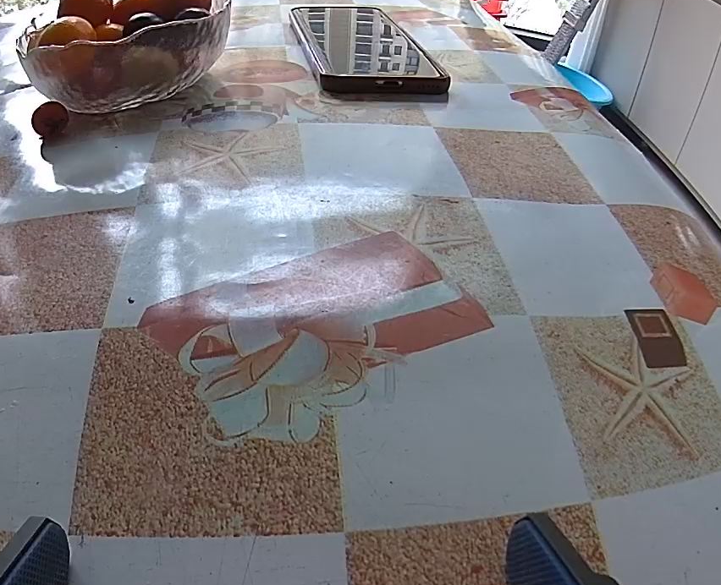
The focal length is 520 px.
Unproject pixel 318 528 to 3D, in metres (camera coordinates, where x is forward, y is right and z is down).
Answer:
(0.108, -0.009, 0.053)

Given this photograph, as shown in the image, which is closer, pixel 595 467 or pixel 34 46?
pixel 595 467

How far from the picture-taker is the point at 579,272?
18.1 centimetres

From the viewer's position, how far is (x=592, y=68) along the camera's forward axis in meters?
1.658

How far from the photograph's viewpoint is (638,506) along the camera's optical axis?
119mm

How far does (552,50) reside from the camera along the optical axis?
152.3 centimetres

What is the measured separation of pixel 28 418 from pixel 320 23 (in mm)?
324

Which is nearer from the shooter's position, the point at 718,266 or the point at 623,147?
the point at 718,266

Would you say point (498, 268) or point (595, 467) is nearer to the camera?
point (595, 467)

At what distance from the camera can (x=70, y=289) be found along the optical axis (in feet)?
0.500

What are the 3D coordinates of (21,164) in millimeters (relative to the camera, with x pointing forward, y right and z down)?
(208, -159, -69)

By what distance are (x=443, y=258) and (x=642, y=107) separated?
1.683 metres

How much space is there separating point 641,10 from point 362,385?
180.3 cm

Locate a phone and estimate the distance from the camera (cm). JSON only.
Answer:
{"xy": [366, 50], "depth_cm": 30.0}

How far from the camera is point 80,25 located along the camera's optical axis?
0.704ft

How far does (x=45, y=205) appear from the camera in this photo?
184 millimetres

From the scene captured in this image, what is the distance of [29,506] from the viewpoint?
0.100m

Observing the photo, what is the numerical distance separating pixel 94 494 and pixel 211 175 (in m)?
0.136

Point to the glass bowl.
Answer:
(129, 43)
